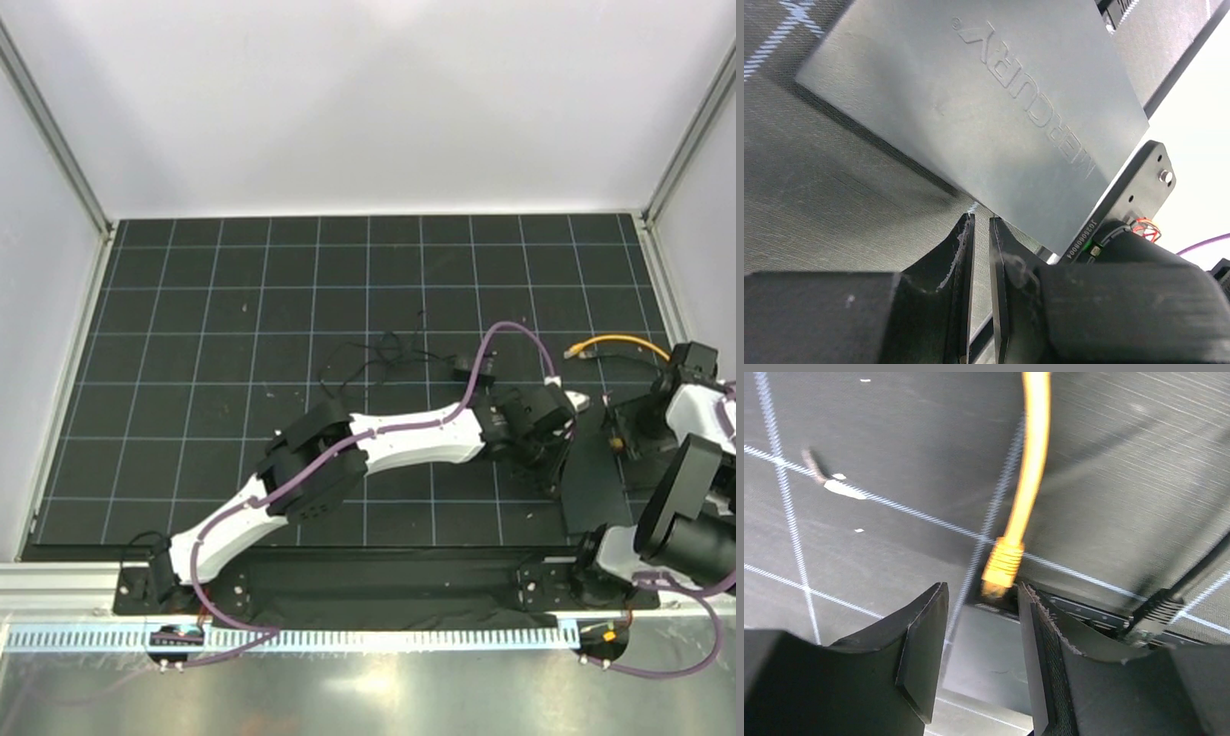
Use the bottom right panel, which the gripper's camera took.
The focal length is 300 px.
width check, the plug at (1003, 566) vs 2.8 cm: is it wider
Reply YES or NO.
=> NO.
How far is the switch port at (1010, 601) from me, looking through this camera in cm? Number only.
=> 15.1
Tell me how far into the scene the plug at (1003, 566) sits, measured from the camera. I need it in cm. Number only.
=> 13.4
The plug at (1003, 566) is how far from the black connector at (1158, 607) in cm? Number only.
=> 7.2
